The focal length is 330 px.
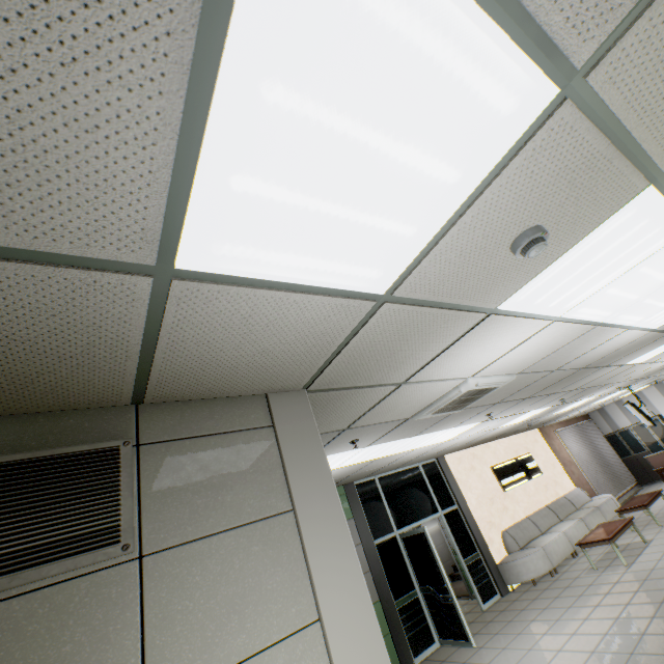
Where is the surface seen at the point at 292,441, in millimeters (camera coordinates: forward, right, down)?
(2039, -245, 672)

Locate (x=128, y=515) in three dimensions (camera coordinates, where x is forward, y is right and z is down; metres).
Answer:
(1.46, -0.89, 0.80)

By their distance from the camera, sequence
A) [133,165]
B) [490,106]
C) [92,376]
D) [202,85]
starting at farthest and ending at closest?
[92,376] → [490,106] → [133,165] → [202,85]

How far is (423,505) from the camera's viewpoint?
8.36m

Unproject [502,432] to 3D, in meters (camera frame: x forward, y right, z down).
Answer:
(9.59, 4.93, 2.89)

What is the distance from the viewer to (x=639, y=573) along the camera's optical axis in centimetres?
630

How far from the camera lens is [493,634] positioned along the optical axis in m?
6.16

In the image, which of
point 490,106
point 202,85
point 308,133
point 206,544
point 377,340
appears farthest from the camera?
point 377,340

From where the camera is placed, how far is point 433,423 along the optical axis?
195 inches

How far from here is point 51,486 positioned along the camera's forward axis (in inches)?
54.8

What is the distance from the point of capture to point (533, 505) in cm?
1020

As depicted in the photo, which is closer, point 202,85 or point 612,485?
point 202,85

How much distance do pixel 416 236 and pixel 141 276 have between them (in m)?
1.03

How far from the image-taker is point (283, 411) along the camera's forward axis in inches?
84.1

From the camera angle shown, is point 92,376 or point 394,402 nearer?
point 92,376

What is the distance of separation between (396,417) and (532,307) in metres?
2.00

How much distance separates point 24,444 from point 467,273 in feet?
7.27

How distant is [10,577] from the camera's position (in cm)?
119

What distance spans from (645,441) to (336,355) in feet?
59.0

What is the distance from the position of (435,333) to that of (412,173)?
52.2 inches

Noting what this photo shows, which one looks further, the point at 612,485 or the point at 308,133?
the point at 612,485

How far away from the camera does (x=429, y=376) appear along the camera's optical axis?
296 centimetres

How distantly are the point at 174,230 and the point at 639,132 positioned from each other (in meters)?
1.75
